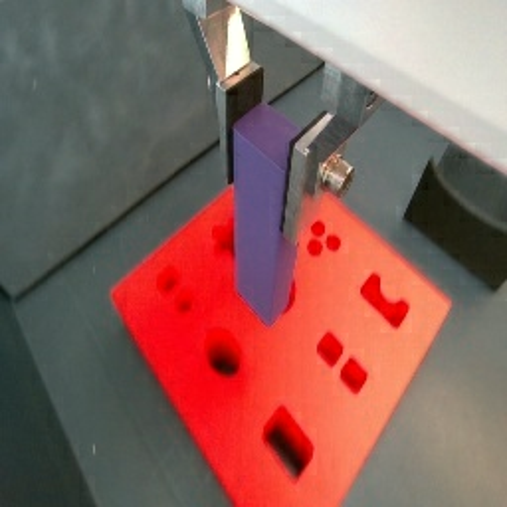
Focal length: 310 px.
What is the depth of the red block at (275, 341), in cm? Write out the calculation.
Physical span ≈ 22.6 cm
Endpoints: (192, 433), (373, 234)
Span in pixels = √((373 - 192)² + (433 - 234)²) = 269 px
Depth = focal length · physical span / span in pixels = 310 · 22.6 / 269 = 26.0 cm
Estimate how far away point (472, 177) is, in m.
0.40
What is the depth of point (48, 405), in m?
0.28
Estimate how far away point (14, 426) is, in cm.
23.0
